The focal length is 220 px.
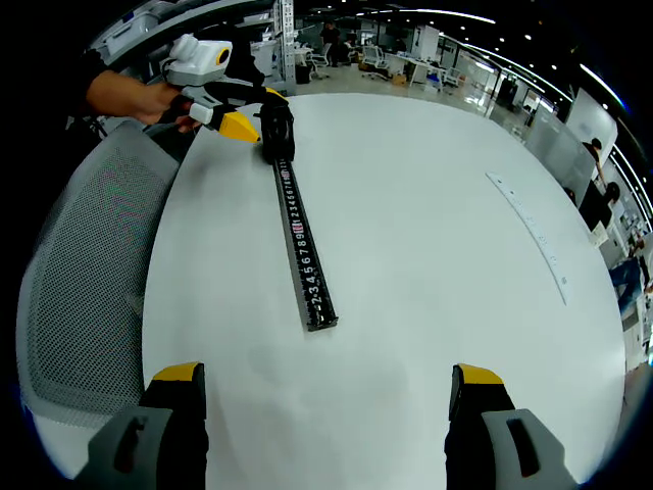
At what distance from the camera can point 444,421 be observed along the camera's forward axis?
4.94 inches

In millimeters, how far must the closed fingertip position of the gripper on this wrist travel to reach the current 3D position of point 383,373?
55

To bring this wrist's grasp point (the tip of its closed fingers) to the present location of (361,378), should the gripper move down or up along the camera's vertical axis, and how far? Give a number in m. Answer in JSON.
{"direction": "down", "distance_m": 0.030}

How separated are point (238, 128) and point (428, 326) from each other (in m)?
0.256

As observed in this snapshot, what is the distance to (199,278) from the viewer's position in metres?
0.190

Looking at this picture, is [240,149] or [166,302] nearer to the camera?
[166,302]

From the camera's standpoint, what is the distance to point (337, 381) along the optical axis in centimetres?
14.9

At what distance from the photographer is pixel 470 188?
0.266m

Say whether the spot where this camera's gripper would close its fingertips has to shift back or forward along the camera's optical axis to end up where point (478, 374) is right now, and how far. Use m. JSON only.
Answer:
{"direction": "back", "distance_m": 0.047}

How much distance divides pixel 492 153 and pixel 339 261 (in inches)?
18.08

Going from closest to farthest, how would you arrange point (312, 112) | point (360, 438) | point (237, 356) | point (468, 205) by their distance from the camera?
1. point (360, 438)
2. point (237, 356)
3. point (468, 205)
4. point (312, 112)

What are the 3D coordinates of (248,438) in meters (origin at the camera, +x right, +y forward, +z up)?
(-0.064, 0.120, -0.143)

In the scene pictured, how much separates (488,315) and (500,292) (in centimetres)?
3.8

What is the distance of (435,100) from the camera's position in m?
2.656

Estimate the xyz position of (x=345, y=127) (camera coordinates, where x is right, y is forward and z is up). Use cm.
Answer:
(3.0, 34.0, 24.4)

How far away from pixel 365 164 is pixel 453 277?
0.187m

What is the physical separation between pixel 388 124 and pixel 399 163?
0.149 meters

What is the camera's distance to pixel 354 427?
0.130 meters

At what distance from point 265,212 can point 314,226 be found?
0.060 metres

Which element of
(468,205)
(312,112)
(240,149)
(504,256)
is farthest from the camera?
(312,112)

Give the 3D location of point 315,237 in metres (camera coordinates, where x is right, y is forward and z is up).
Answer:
(-0.013, 0.214, 0.023)

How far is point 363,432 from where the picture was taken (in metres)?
0.127

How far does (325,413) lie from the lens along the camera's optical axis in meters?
0.136

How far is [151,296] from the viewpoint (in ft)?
0.580

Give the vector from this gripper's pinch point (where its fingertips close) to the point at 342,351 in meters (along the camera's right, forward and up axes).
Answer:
(0.007, 0.036, -0.011)

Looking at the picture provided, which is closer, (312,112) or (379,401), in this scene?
(379,401)

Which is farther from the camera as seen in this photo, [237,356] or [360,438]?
[237,356]
